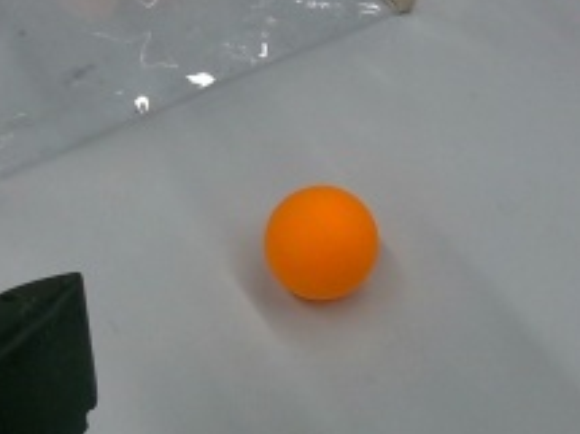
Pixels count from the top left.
From the viewpoint of this shot, is the spot at pixel (203, 403) under 100mm away?
Options: Yes | No

No

the depth at the spot at pixel (279, 349)?
Options: 441mm | 959mm | 203mm

203mm

How long would a straight line from the spot at pixel (49, 322) to the spot at pixel (63, 429) be?

14mm

how far is it the spot at pixel (203, 403) to the spot at pixel (384, 6)
Options: 217mm | 433mm

217mm

How far back from the lens is the spot at pixel (49, 322)?
Options: 45mm | 73mm

73mm

